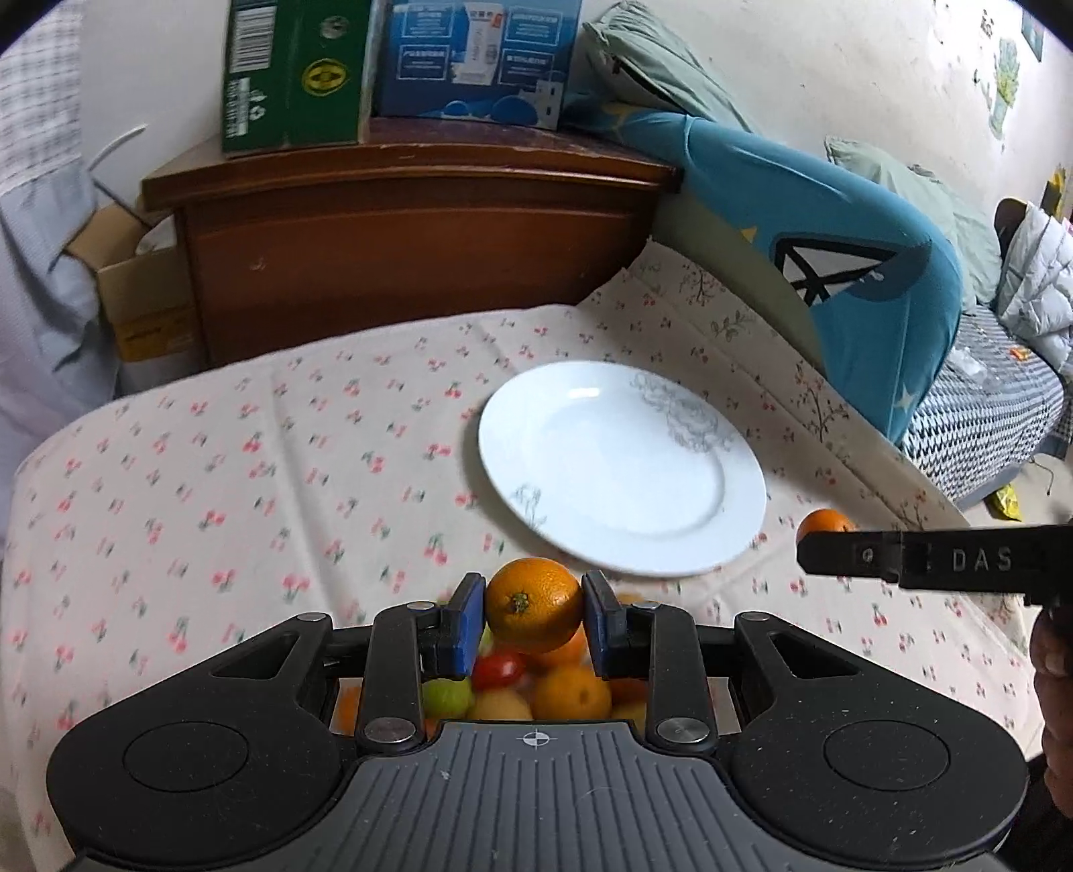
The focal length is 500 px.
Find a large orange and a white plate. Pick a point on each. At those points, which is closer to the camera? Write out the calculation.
Large orange: at (532, 604), depth: about 13.5 cm
White plate: at (619, 465), depth: about 33.9 cm
Compare the depths: 13.5 < 33.9
Closer to the camera: large orange
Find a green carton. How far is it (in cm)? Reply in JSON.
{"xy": [294, 73], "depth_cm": 24.9}
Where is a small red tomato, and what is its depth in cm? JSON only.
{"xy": [498, 669], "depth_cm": 21.1}
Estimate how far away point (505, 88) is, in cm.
49.1
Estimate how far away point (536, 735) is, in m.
0.060
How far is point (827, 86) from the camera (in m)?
0.748
